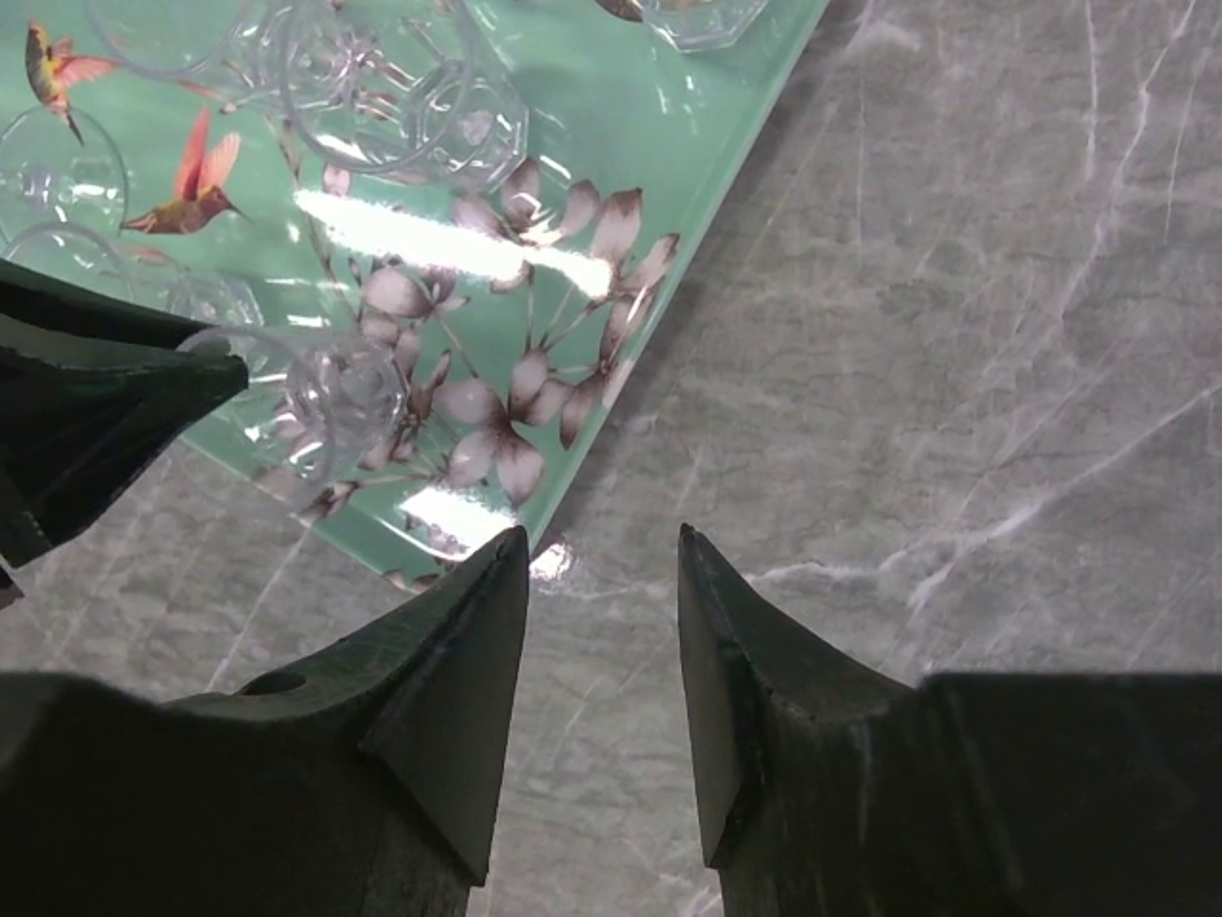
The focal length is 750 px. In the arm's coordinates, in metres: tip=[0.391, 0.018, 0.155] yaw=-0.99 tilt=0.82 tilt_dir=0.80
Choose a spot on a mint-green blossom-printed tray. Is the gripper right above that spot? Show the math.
Mint-green blossom-printed tray: pixel (516, 362)
Going straight down, the gripper lands at: (702, 472)
Error right in the image ≈ -0.073 m
Error up in the image ≈ 0.043 m
Image right, in the arm's axes = (cos(yaw), sin(yaw)) = (cos(-0.99), sin(-0.99)) = (0.549, -0.836)
Image up, in the arm's axes = (-sin(yaw), cos(yaw)) = (0.836, 0.549)
Move = error right * image right + error up * image up = -0.073 * (0.549, -0.836) + 0.043 * (0.836, 0.549) = (-0.004, 0.085) m
New position = tip + move = (0.391, 0.018) + (-0.004, 0.085) = (0.387, 0.103) m
Length of the move = sqrt((-0.004)^2 + 0.085^2) = 0.085 m
Lined up (within 0.02 m)? 0.085 >= 0.02, so no
